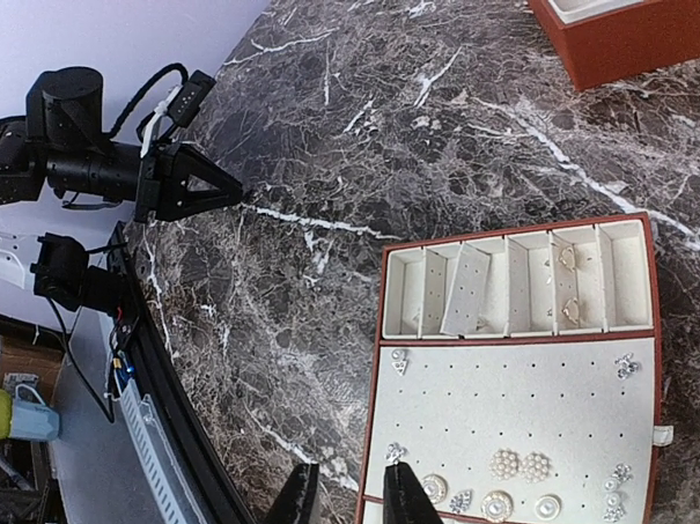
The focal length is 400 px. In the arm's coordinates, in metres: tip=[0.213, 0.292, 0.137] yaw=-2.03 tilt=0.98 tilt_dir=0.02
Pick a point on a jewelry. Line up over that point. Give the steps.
Jewelry: pixel (495, 503)
Spot straight below the gripper: (477, 451)
Error right in the picture ≈ 0.010 m
Error up in the picture ≈ -0.025 m
Picture right, in the arm's axes = (cos(yaw), sin(yaw)) = (cos(-2.03), sin(-2.03)) = (-0.443, -0.896)
Picture up, in the arm's axes = (-sin(yaw), cos(yaw)) = (0.896, -0.443)
Move = error right * picture right + error up * picture up = 0.010 * (-0.443, -0.896) + (-0.025) * (0.896, -0.443) = (-0.027, 0.002) m
Target = tip + move = (0.213, 0.292) + (-0.027, 0.002) = (0.186, 0.294) m
Distance to move = sqrt((-0.027)^2 + 0.002^2) = 0.027 m
Lined up before the move (within 0.02 m)? 0.027 >= 0.02, so no
